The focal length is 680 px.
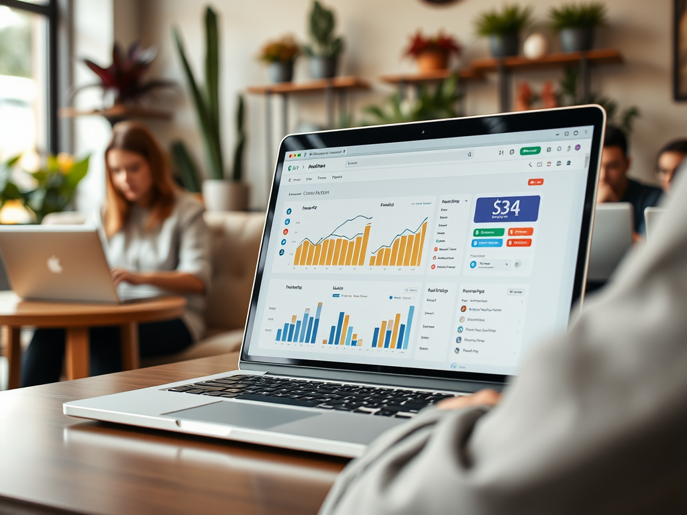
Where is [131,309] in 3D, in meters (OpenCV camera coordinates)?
(-0.58, 0.14, 1.86)

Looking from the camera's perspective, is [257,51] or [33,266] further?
[257,51]

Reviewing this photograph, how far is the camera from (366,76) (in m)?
4.42

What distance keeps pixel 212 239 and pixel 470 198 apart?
2083mm

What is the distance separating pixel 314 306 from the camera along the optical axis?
76cm

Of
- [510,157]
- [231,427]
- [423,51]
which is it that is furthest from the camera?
[423,51]

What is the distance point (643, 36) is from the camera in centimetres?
378

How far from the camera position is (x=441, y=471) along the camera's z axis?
0.82ft

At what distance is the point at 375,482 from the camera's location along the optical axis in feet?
0.92

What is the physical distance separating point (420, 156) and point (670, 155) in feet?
9.53

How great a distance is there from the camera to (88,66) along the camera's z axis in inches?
170

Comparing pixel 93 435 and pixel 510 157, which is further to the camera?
pixel 510 157

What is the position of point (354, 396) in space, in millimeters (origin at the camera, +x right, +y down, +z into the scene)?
(10, 127, 626)

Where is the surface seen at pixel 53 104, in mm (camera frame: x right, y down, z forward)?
(-2011, -1058, 4742)

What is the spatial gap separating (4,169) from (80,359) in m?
2.29

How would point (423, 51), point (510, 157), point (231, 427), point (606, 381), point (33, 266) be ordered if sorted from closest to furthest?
point (606, 381), point (231, 427), point (510, 157), point (33, 266), point (423, 51)

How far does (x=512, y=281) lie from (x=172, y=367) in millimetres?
452

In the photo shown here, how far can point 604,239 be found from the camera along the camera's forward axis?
5.11 feet

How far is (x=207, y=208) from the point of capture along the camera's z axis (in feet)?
14.8

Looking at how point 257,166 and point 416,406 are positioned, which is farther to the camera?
point 257,166

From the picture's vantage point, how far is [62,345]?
223cm

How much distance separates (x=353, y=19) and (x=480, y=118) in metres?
3.95

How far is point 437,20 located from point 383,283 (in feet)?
12.6
